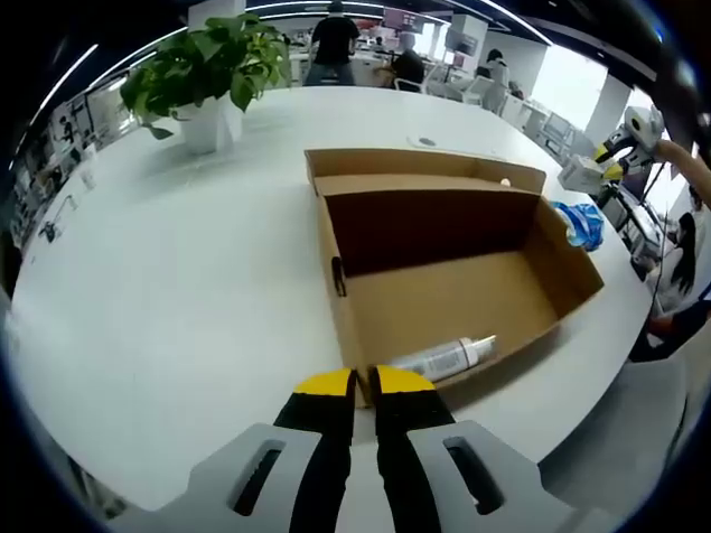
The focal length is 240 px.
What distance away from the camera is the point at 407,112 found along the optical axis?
0.605m

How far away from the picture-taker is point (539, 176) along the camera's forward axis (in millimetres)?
242

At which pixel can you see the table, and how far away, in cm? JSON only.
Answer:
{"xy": [166, 288], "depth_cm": 21.3}

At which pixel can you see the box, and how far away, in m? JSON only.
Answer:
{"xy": [446, 293], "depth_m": 0.240}

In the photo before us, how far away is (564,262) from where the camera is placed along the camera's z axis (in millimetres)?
216

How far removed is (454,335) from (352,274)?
120 mm

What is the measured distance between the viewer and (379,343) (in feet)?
0.666

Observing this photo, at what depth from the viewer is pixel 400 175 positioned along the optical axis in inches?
13.23

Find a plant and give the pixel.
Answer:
(205, 64)

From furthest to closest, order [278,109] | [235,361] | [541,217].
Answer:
[278,109], [541,217], [235,361]

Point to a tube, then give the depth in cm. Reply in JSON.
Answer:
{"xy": [446, 357], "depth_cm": 17.2}

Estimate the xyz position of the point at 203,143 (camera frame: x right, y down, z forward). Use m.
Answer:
(-0.324, -0.255, 0.373)

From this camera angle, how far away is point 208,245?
0.253m

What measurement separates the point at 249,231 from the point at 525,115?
508.7cm

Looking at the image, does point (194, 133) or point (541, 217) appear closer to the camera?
point (541, 217)

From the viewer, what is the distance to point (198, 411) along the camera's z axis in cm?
14.7

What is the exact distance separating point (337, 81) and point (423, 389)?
293.9cm

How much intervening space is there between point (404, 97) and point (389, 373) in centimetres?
95.8

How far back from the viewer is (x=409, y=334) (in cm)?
21.0

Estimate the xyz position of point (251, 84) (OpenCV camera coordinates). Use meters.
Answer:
(-0.180, -0.305, 0.282)

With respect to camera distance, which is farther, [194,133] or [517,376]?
[194,133]
